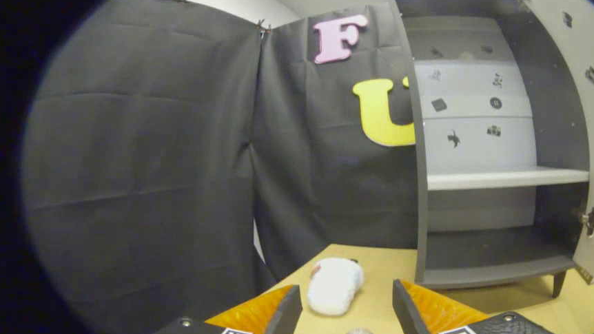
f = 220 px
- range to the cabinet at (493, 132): 40.7 centimeters
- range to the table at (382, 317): 33.6 centimeters
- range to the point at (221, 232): 82.6 centimeters
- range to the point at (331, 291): 38.2 centimeters
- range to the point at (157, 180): 66.6 centimeters
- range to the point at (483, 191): 40.1 centimeters
